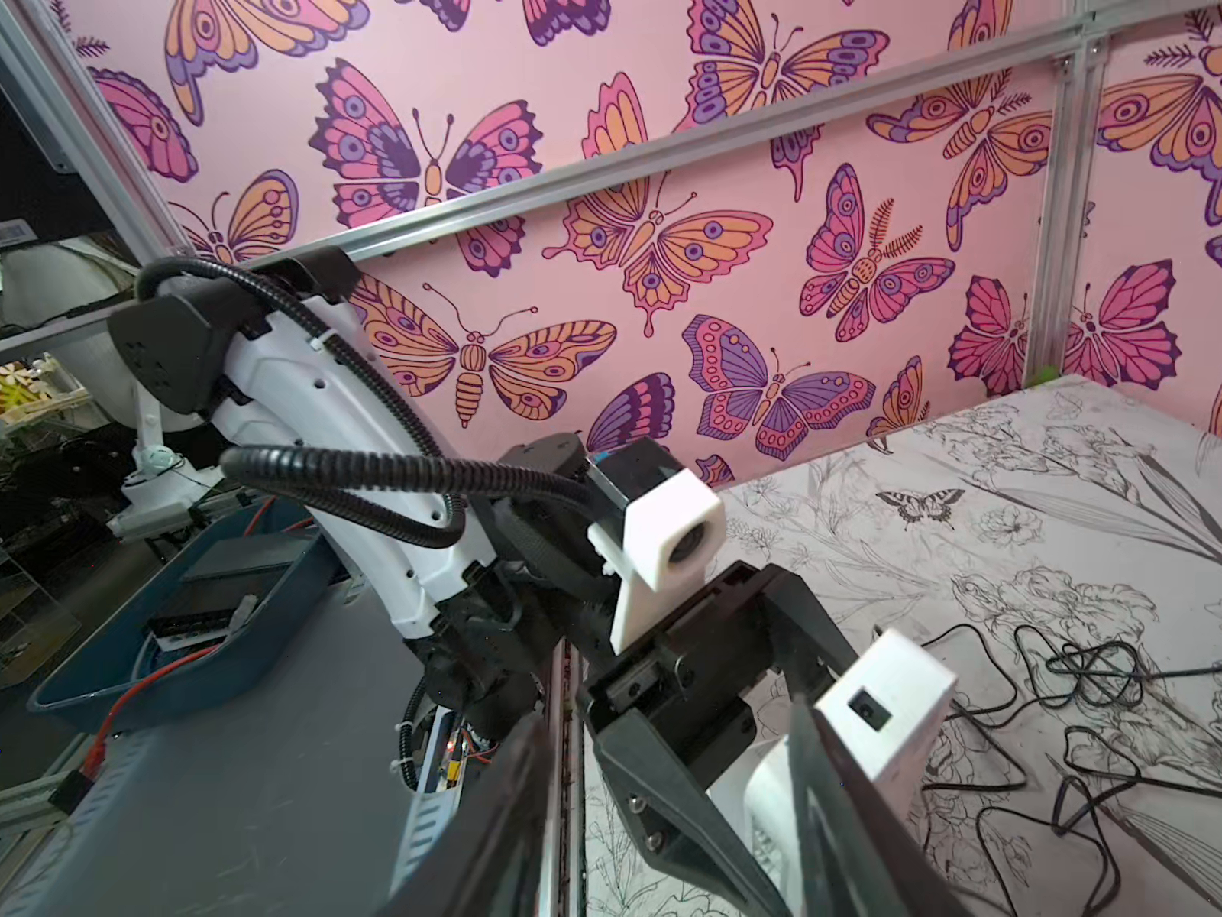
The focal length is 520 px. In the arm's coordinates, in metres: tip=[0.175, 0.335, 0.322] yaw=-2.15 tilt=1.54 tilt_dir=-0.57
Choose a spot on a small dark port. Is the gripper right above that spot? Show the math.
Small dark port: at (868, 709)
Spot straight below the gripper: below the image
Gap right in the image ≈ 0.048 m
Gap up in the image ≈ 0.036 m
Image right, in the arm's axes = (cos(yaw), sin(yaw)) = (cos(-2.15), sin(-2.15)) = (-0.547, -0.837)
Image up, in the arm's axes = (-sin(yaw), cos(yaw)) = (0.837, -0.547)
Move = gap right · image right + gap up · image up = 0.048 · (-0.547, -0.837) + 0.036 · (0.837, -0.547) = (0.004, -0.060) m
New position = tip + move = (0.175, 0.335) + (0.004, -0.060) = (0.179, 0.275) m
Length of the move = √(0.004² + (-0.060)²) = 0.060 m
Lined up (within 0.02 m)? 0.060 ≥ 0.02, so no
